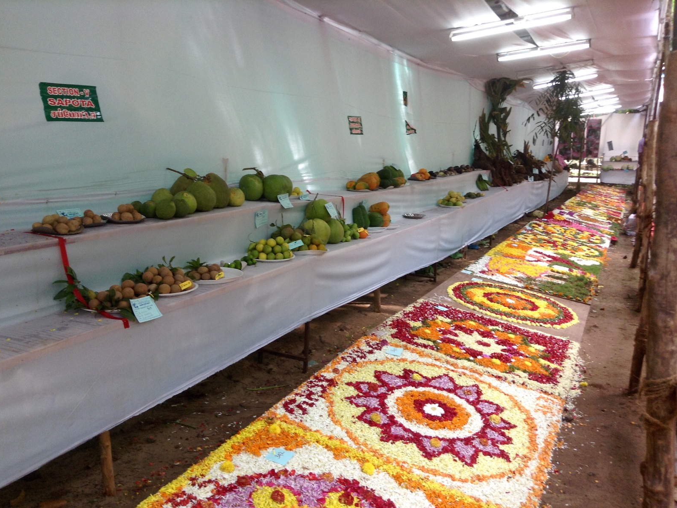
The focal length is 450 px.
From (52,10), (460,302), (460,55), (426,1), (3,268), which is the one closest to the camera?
(3,268)

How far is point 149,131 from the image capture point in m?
2.99

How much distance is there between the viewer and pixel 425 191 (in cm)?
628

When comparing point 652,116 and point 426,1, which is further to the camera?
point 652,116

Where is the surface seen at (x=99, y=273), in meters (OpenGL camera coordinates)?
(-1.30, -0.11, -2.43)

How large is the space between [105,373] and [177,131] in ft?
6.00

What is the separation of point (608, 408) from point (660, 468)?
1.17 metres

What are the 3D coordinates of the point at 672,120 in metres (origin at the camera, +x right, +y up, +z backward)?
(1.37, 0.55, -1.84)

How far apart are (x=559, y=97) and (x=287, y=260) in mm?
8566

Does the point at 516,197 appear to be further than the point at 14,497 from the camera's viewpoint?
Yes

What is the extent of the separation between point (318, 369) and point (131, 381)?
5.15 ft

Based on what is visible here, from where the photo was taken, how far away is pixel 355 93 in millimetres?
5168

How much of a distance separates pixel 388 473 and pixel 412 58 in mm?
5640

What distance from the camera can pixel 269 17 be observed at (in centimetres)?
386

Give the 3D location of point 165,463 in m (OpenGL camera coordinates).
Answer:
(-0.91, -1.09, -2.34)

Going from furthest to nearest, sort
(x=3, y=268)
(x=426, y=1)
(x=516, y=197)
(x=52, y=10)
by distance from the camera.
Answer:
(x=516, y=197) → (x=426, y=1) → (x=52, y=10) → (x=3, y=268)

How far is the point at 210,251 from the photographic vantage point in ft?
10.3

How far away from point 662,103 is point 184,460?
2.83 m

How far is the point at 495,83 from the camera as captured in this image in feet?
29.4

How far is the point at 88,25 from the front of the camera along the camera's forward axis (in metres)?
2.59

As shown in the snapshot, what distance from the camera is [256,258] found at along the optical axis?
332cm

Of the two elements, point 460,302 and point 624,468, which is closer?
point 624,468

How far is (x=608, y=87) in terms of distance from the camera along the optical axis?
1056 cm
